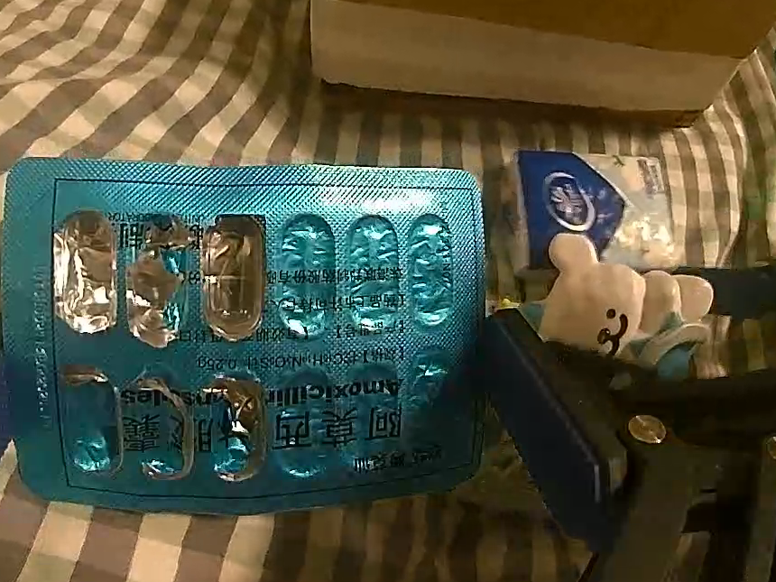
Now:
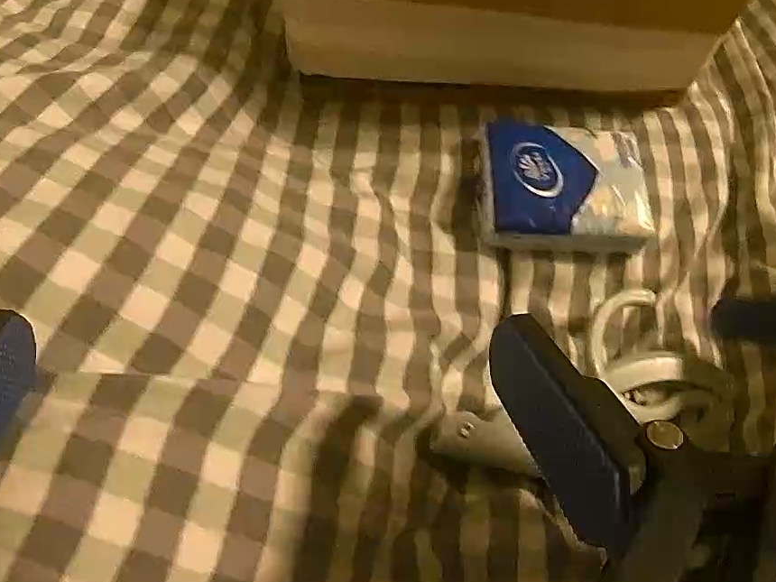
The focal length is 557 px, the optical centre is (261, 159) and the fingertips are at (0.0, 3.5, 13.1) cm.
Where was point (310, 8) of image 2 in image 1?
[339, 16]
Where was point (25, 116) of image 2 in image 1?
[46, 126]
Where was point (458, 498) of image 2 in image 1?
[474, 523]
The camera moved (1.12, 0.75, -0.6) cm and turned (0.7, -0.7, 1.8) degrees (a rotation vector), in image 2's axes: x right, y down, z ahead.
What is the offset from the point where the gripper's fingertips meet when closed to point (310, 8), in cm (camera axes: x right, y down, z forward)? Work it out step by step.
In image 1: (339, 16)
Lens distortion: small
With the camera's turn undone = (339, 16) rotated by (-0.7, 0.7, -1.8) degrees = (341, 21)
Shift in x = 341 - 310 = 31 px
Pixels from centre = 341 - 261 = 80 px
Depth = (focal length × move right - pixels from centre × move ahead) / shift = (557 × 1.12 - 80 × (-0.6)) / 31 = (623.84 - (-48)) / 31 = 671.84 / 31 = 21.7 cm
Right of the camera = (x - centre x) × depth / focal length = (310 - 261) × 21.7 / 557 = 1.9 cm
Down from the camera = (y - centre y) × depth / focal length = (8 - 159) × 21.7 / 557 = -5.9 cm
Offset = (right, down, depth) - fingertips = (1.9, -5.9, 21.7) - (0.0, 3.5, 13.1) = (1.9, -9.4, 8.6) cm
Would the fingertips close on that exact spot? no
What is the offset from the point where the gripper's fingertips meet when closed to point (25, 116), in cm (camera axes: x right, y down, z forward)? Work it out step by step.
In image 1: (46, 126)
Lens distortion: too large to triangulate
Depth ≈ 16.2 cm
Right of the camera ≈ -7.3 cm
Down from the camera ≈ -1.3 cm
Offset = (right, down, depth) - fingertips = (-7.3, -1.3, 16.2) - (0.0, 3.5, 13.1) = (-7.3, -4.8, 3.1) cm
Would the fingertips close on that exact spot? no
